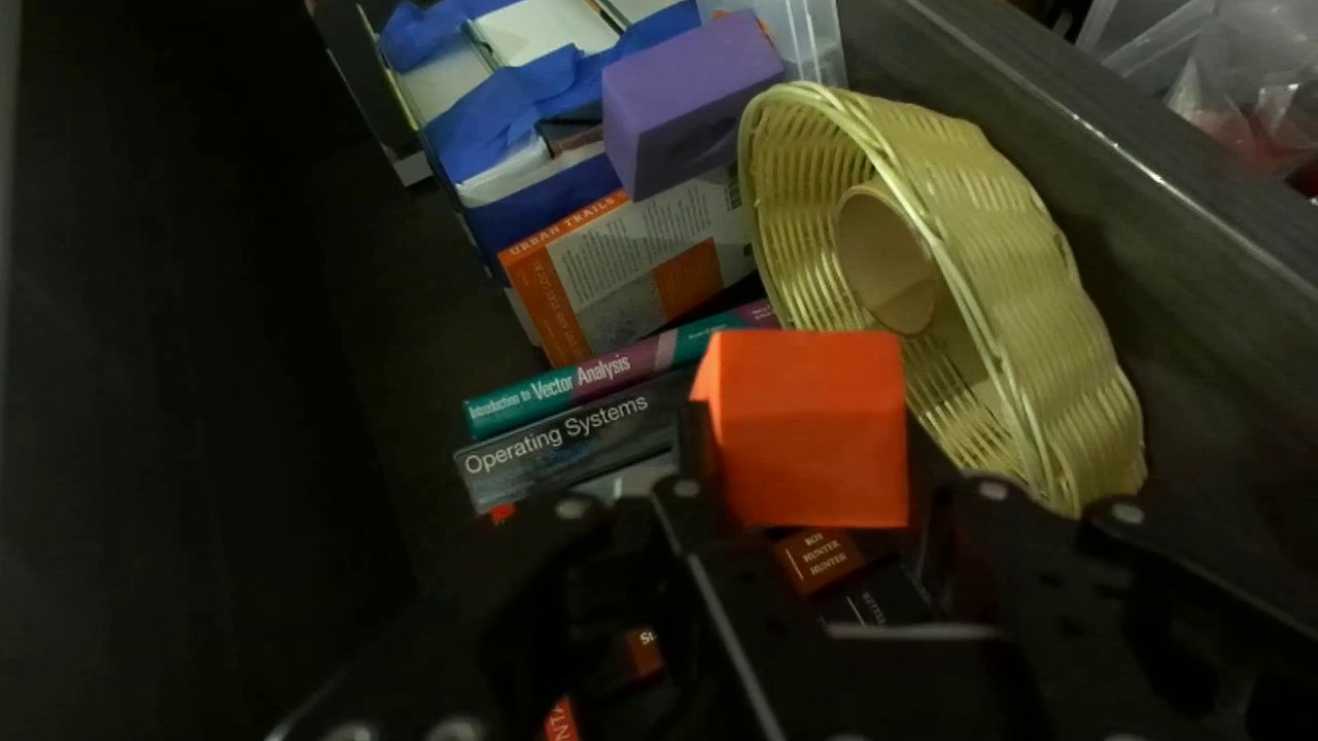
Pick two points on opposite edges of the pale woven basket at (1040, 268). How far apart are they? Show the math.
Physical span ≈ 19.1 cm
Opposite edges: (743, 114), (1143, 440)
Span in pixels = √((1143 − 743)² + (440 − 114)²) = 516 px
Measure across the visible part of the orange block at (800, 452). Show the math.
Physical span ≈ 3.9 cm
Opposite edges: (800, 331), (800, 527)
Span in pixels = 527 − 331 = 196 px
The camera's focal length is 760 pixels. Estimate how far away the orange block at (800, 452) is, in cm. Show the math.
Distance from the camera = focal length × physical span ÷ span in pixels = 760 × 3.9 ÷ 196 = 15.1 cm
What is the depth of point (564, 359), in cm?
47.9
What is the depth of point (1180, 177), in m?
0.220
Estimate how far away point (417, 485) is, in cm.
60.1
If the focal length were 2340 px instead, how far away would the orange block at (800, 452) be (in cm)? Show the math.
Distance from the camera = focal length × physical span ÷ span in pixels = 2340 × 3.9 ÷ 196 = 46.6 cm
